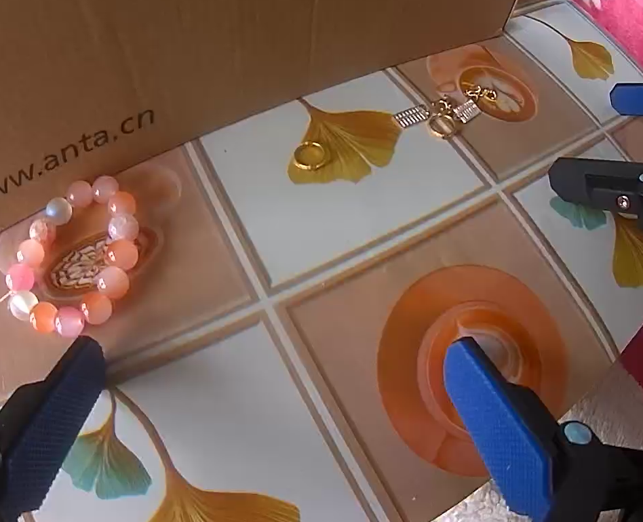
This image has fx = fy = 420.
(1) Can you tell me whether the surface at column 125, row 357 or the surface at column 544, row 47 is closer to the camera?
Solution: The surface at column 125, row 357.
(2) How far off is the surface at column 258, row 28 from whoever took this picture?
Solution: Approximately 119 mm.
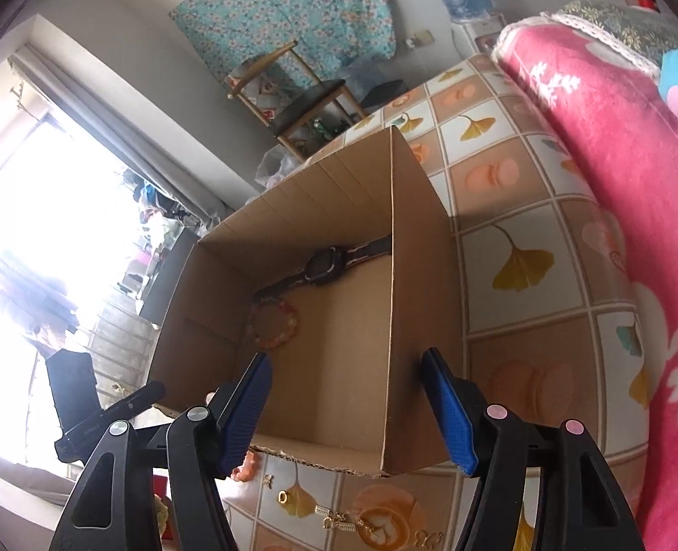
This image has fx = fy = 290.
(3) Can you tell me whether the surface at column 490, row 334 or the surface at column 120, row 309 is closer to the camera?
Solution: The surface at column 490, row 334.
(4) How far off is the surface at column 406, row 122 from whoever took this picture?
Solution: Approximately 404 mm.
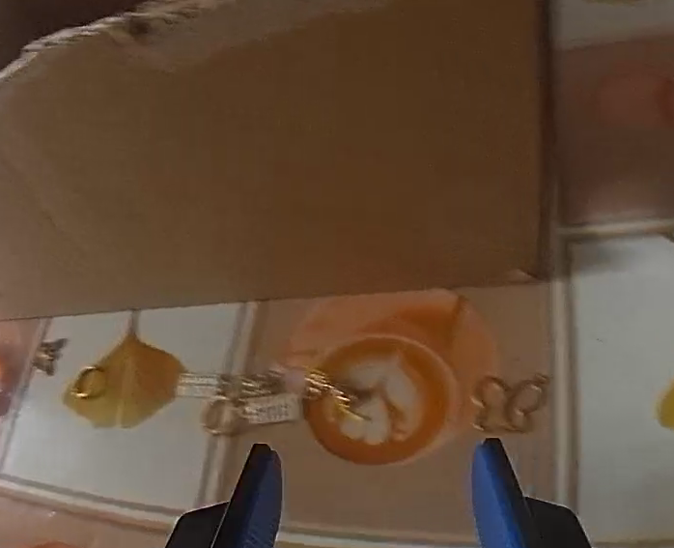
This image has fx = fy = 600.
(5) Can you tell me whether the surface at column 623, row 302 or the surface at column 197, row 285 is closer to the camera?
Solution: The surface at column 623, row 302.
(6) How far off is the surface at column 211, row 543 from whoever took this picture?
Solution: Approximately 85 mm.
